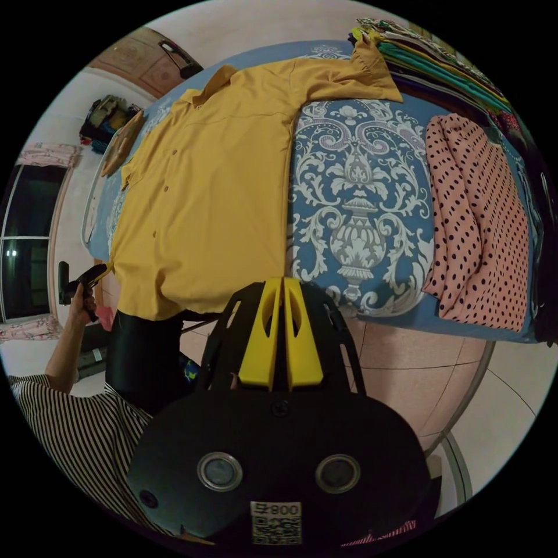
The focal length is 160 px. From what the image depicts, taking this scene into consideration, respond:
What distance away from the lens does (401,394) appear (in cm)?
77.9

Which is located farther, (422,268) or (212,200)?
(212,200)

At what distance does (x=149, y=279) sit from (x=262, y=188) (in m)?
0.363

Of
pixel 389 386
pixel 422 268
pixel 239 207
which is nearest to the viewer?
pixel 422 268

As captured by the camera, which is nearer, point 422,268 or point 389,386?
point 422,268

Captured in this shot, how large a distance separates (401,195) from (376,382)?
3.607 ft

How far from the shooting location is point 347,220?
10.09 inches

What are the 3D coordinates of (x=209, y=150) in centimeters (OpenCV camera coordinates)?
(-19.5, -36.1, 33.2)

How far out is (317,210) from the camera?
0.888 feet

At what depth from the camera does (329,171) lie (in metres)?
0.261

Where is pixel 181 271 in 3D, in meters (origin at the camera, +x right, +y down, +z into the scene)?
(-0.235, -0.027, 0.343)

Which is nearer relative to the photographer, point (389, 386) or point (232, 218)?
point (232, 218)

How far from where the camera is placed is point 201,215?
1.103ft

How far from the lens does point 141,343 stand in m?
0.322

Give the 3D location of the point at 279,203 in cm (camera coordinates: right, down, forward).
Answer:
(-0.2, -14.9, 28.2)

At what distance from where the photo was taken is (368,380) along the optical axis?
86.0cm

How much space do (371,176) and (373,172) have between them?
0.034ft

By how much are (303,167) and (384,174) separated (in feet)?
0.522

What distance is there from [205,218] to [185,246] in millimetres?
83

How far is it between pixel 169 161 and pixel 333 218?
1.894 ft

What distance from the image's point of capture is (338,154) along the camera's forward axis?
0.254 metres

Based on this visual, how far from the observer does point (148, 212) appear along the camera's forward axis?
418mm

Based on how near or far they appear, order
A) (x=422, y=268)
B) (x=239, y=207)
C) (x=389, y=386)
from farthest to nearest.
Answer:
(x=389, y=386), (x=239, y=207), (x=422, y=268)
